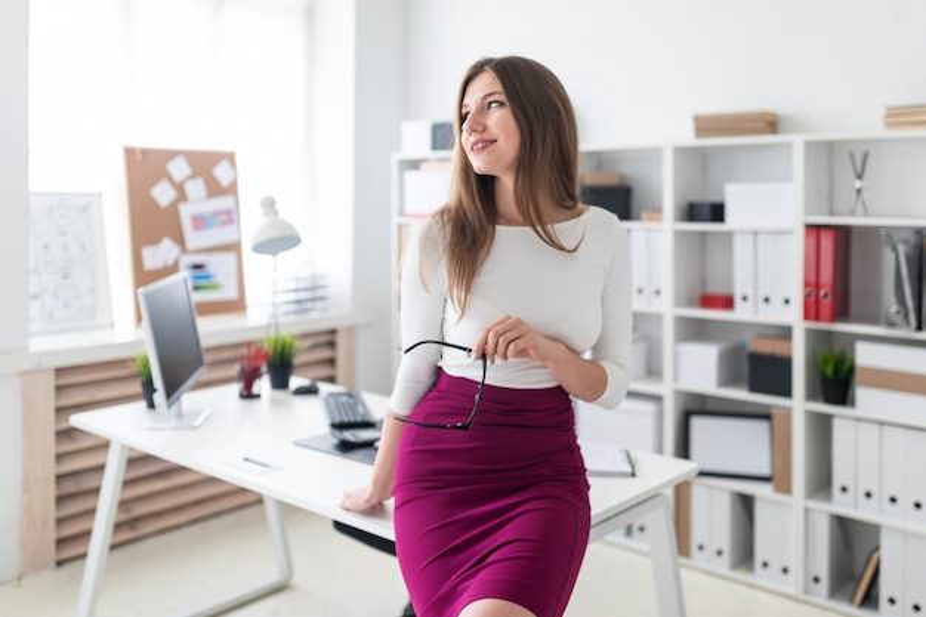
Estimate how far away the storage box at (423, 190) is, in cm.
402.7
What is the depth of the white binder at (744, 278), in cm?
321.7
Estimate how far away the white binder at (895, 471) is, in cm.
291.2
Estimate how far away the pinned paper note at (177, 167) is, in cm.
382.8
